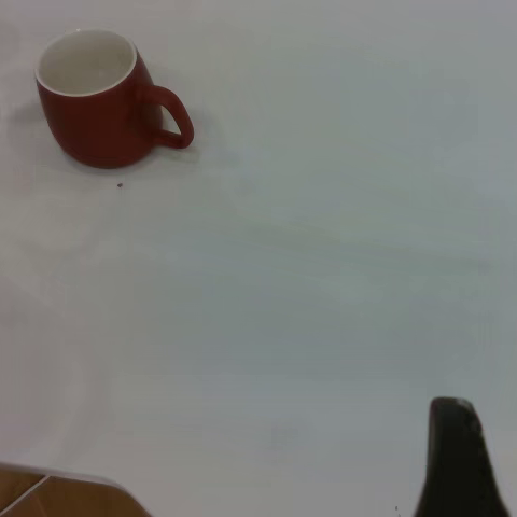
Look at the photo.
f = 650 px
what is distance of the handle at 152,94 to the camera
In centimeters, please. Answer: Seen from the camera, the handle at 152,94 lies at a depth of 53.7 cm.
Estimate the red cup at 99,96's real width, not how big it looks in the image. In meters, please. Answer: A gripper closing on the red cup at 99,96 needs an opening of about 0.089 m.
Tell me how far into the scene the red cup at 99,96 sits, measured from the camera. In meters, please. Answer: Measured from the camera, the red cup at 99,96 is 0.508 m away.
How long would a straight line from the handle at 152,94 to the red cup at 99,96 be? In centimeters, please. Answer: The segment joining the handle at 152,94 and the red cup at 99,96 has a length of 4.5 cm.
